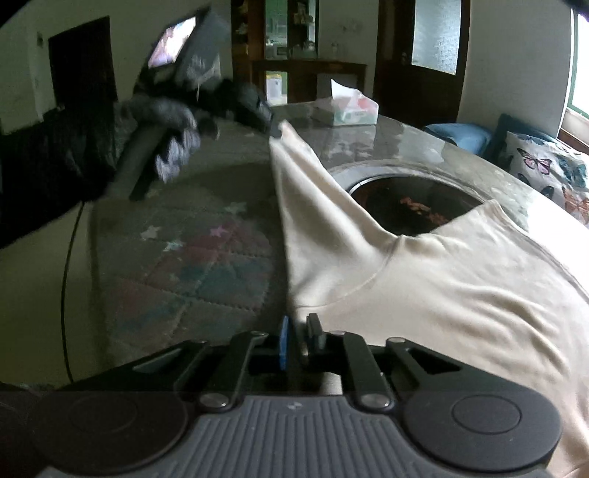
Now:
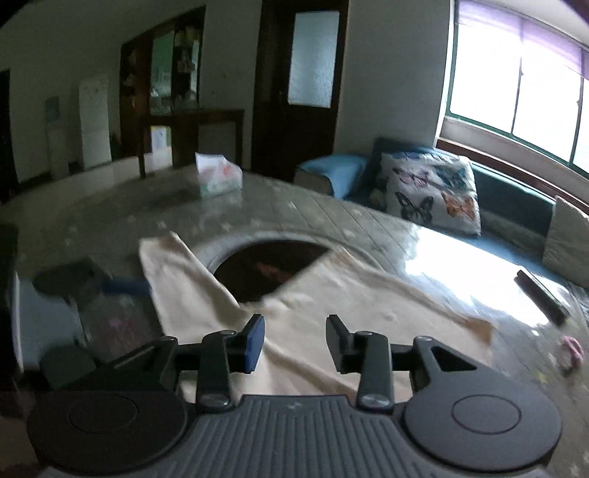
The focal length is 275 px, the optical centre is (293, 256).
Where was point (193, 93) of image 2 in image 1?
[311, 43]
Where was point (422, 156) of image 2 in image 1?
[545, 143]
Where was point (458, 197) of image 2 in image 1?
[576, 194]
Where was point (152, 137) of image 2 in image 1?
[266, 85]
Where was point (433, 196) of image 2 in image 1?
[553, 187]
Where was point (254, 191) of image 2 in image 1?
[390, 129]
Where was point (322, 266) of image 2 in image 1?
[477, 215]
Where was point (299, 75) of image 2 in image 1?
[422, 38]
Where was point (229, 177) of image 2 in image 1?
[364, 109]
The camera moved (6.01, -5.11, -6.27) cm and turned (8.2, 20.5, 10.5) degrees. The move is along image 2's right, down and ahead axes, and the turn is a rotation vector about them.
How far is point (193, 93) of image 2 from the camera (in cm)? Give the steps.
Match in image 1: (311, 43)
Lens distortion: too large to triangulate
Depth by eye ≈ 254.6 cm
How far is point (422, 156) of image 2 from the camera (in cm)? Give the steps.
Match in image 1: (545, 143)
Lens distortion: too large to triangulate
Depth by eye ≈ 150.0 cm
